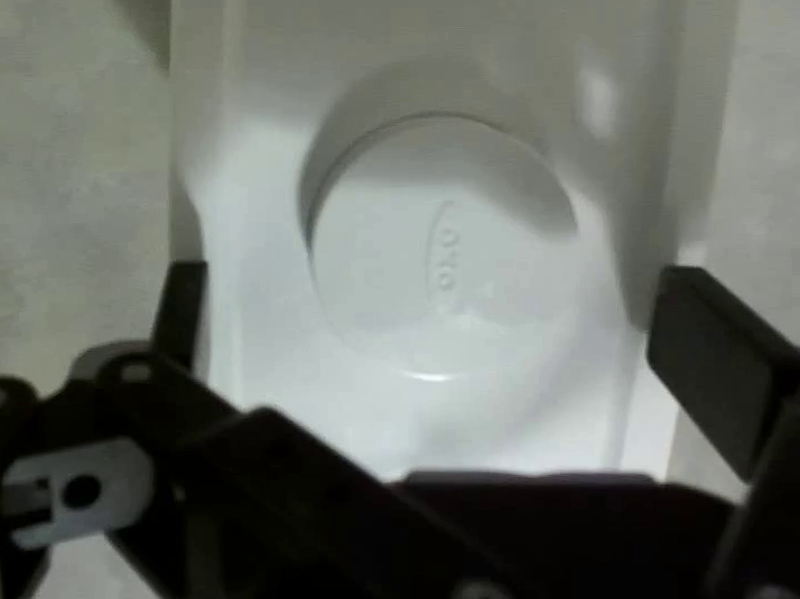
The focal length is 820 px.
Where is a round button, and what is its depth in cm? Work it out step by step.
Pixel: (445, 222)
Endpoints: (310, 246), (576, 246)
Size in the image = 576 − 310 = 266 px
Actual size ≈ 5.2 cm
Distance = focal length × actual size / size in the image = 820 × 5.2 / 266 = 16.0 cm
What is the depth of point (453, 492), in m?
0.094
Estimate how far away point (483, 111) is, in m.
0.166
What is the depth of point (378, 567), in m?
0.072
